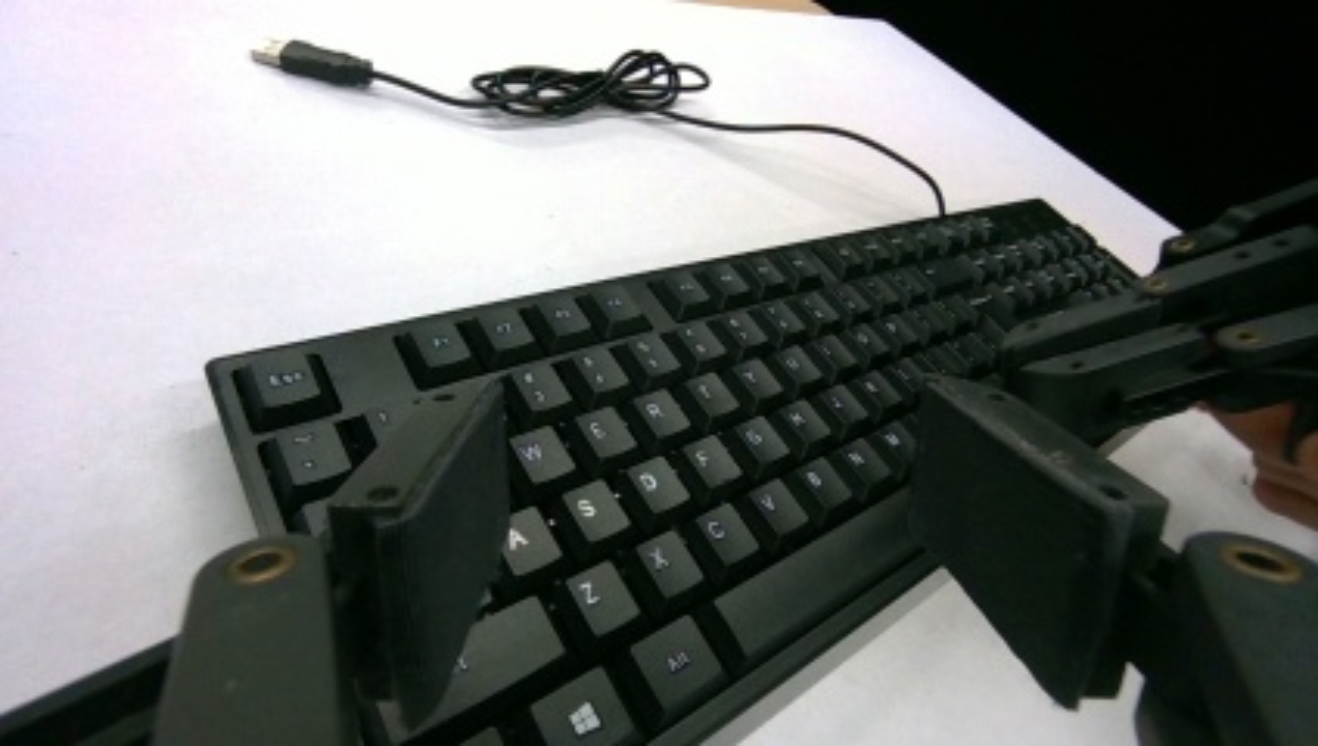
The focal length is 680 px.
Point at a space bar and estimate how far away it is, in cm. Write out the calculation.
Position in the image: (766, 613)
Edges: (800, 552), (835, 611)
Size in the image = √((835 - 800)² + (611 - 552)²) = 69 px
True size ≈ 1.6 cm
Distance from the camera = focal length × true size / size in the image = 680 × 1.6 / 69 = 15.8 cm
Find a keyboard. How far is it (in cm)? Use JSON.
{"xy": [710, 380], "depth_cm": 20.2}
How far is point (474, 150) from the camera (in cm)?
28.4
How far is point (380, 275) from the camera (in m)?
0.22
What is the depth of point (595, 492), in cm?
16.6
